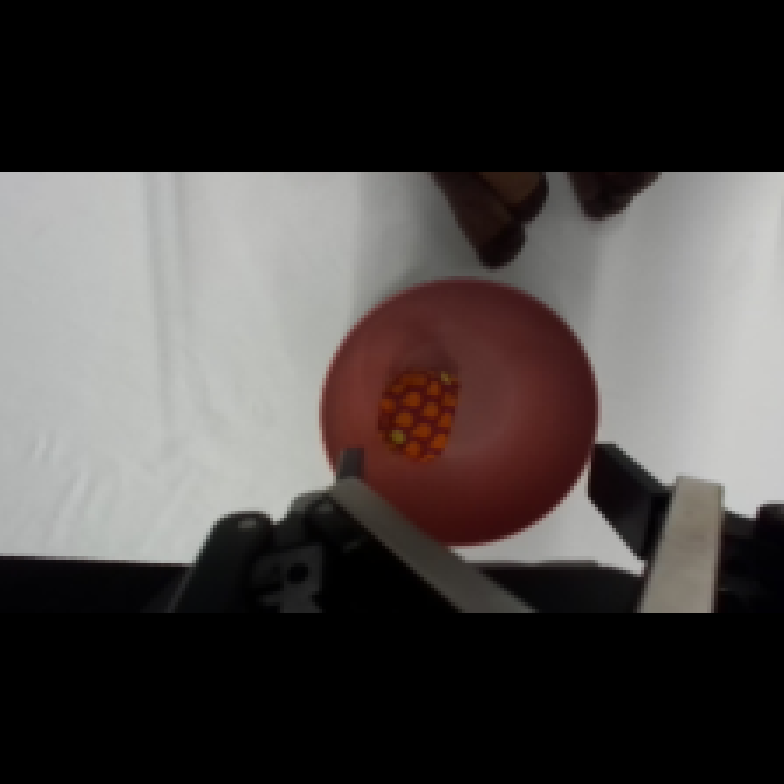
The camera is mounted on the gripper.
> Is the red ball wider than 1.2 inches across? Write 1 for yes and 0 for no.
1
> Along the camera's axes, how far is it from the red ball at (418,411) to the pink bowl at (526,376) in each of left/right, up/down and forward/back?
right 3.1 inches, up 1.0 inches, forward 0.2 inches
